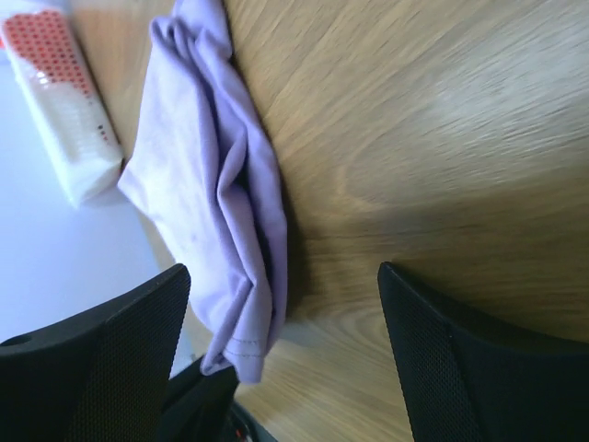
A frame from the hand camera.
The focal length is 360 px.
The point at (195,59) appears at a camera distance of one hundred eighty-eight millimetres.
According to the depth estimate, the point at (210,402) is one hundred eighty-one millimetres from the camera.
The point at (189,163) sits two hundred twenty-nine millimetres from the camera.
